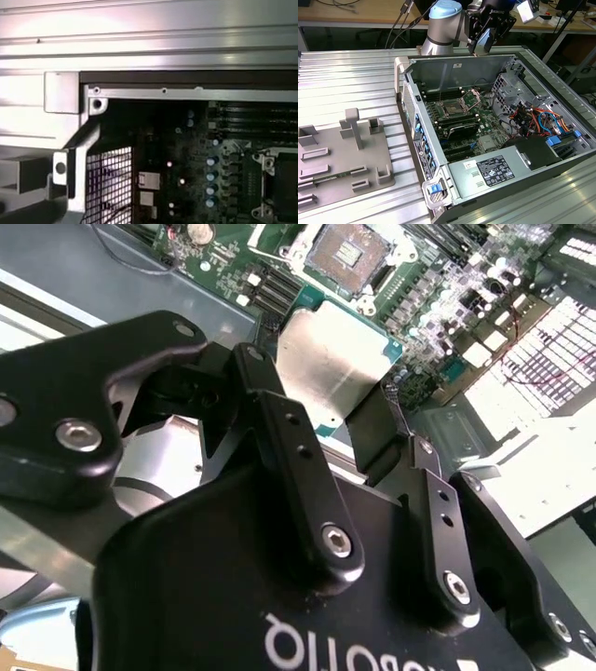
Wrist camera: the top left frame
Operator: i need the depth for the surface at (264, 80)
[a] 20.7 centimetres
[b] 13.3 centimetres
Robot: [a] 20.7 centimetres
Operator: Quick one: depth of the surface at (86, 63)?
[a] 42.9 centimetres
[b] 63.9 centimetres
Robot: [a] 42.9 centimetres
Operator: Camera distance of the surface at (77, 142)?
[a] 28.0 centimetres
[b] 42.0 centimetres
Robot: [a] 28.0 centimetres
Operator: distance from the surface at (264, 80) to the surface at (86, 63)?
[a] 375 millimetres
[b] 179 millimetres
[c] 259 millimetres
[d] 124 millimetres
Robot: [c] 259 millimetres
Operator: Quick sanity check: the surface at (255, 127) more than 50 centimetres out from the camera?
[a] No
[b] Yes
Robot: [a] No
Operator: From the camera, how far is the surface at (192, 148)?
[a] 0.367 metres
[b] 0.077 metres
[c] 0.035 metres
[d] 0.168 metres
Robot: [a] 0.367 metres
